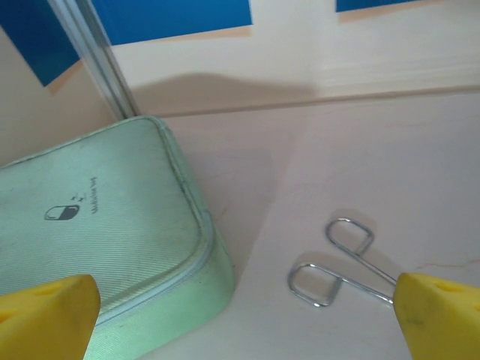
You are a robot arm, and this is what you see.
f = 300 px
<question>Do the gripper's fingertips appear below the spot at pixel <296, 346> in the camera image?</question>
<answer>No.</answer>
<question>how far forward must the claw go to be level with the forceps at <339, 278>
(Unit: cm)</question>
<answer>13.9cm from the fingertips.</answer>
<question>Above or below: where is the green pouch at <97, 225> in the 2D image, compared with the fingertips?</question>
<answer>The green pouch at <97, 225> appears above the fingertips in the 2D image.</answer>
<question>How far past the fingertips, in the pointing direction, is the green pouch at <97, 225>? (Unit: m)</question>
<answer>Around 0.142m forward.</answer>
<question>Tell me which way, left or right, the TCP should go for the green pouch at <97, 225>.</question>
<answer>From what I can see, left.</answer>
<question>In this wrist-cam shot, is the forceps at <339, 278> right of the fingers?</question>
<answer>Yes</answer>
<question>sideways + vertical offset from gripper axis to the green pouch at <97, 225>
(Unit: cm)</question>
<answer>You'd move 12.7cm left and 7.4cm down.</answer>
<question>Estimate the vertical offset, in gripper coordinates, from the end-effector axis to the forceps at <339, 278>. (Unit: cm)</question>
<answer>Move 13.0cm down.</answer>
